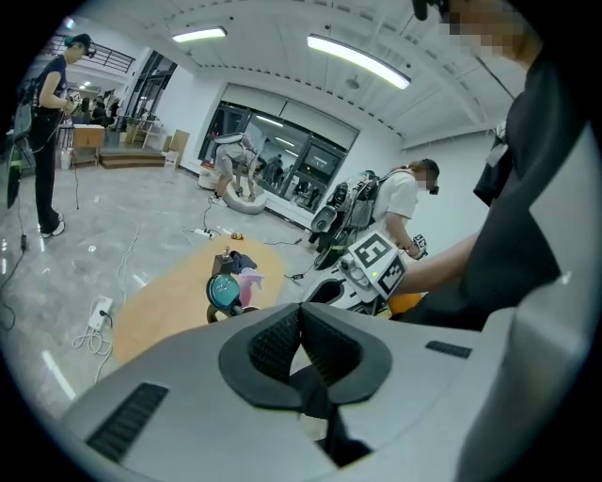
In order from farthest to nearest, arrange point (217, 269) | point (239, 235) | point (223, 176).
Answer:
point (223, 176)
point (239, 235)
point (217, 269)

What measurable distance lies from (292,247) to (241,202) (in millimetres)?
1227

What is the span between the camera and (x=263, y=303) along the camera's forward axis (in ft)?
2.02

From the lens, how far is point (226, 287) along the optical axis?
0.31 meters

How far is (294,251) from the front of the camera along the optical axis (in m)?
2.16

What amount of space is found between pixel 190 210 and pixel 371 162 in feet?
11.29

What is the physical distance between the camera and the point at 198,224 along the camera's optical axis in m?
1.59

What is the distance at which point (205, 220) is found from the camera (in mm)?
1745

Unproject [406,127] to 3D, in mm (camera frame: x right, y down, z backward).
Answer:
(2001, -2080, -1880)

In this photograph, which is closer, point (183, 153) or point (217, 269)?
point (217, 269)

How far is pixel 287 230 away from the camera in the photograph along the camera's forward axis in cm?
275.2

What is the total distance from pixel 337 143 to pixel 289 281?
2.95m

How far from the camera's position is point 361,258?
0.703 ft

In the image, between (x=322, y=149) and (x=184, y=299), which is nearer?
(x=184, y=299)

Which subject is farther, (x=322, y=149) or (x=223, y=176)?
(x=322, y=149)

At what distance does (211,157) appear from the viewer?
9.974 feet

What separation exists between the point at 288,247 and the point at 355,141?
2.56 metres

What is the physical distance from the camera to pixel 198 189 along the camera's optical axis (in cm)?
241.7

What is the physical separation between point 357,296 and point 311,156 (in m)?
3.40

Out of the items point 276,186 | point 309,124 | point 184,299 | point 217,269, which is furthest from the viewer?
point 276,186

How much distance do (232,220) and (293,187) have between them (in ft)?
5.80

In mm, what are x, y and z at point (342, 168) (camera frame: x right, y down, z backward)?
(914, -1505, -2798)

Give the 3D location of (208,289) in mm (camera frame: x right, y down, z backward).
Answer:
(-207, 116, -279)
